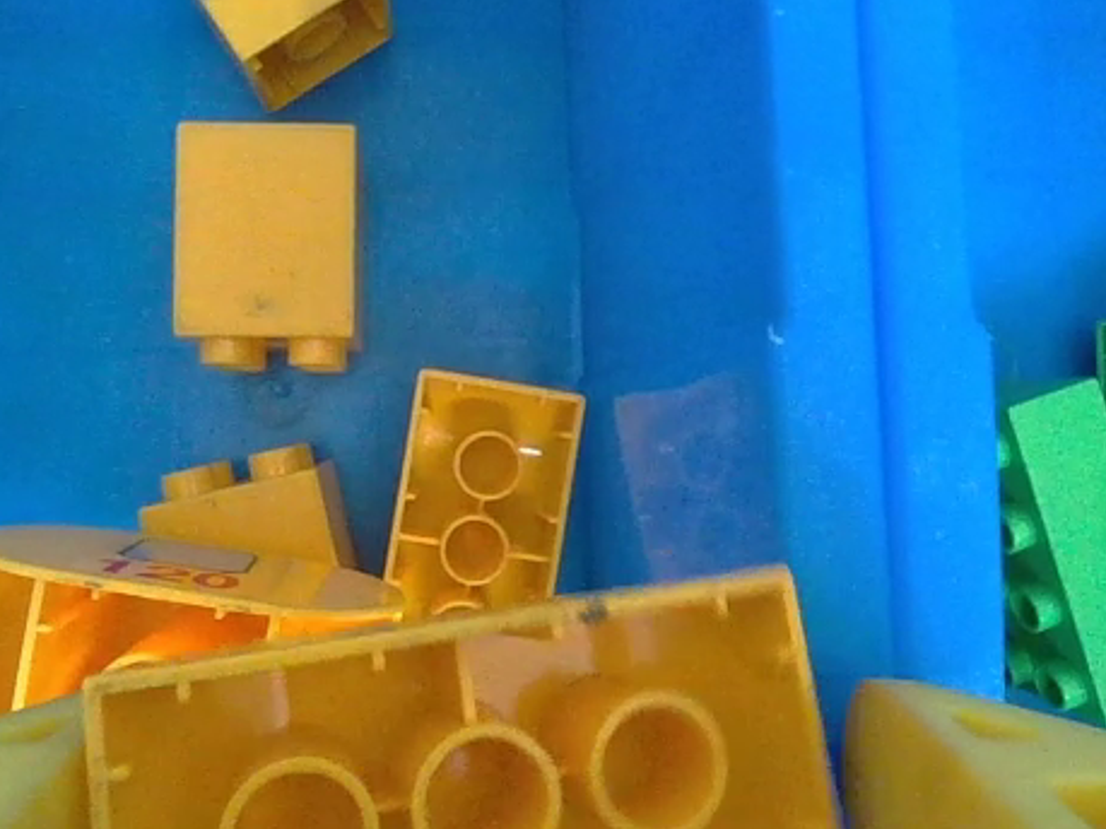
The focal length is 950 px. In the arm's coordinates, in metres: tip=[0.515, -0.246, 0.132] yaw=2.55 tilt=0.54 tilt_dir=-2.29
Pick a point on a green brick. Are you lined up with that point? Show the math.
Green brick: pixel (1092, 639)
Where the gripper would land: (504, 737)
Gap right in the image ≈ 0.113 m
Gap up in the image ≈ -0.006 m, after correcting for the viewing angle (in raw pixels, the point is above the landing spot)
Image right, in the arm's axes = (cos(yaw), sin(yaw)) = (cos(2.55), sin(2.55)) = (-0.830, 0.558)
Image up, in the arm's axes = (-sin(yaw), cos(yaw)) = (-0.558, -0.830)
Move = gap right · image right + gap up · image up = 0.113 · (-0.830, 0.558) + (-0.006) · (-0.558, -0.830) = (-0.090, 0.068) m
New position = tip + move = (0.515, -0.246) + (-0.090, 0.068) = (0.425, -0.178) m
Length of the move = √((-0.090)² + 0.068²) = 0.113 m
Lined up (within 0.02 m)? 0.113 ≥ 0.02, so no
